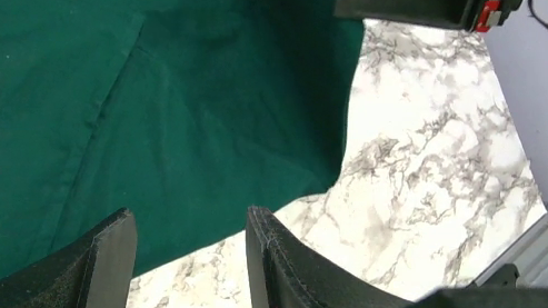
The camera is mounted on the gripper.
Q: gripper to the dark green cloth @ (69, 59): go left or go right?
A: Confirmed: left.
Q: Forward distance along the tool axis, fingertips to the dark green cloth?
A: 15.9 centimetres from the fingertips.
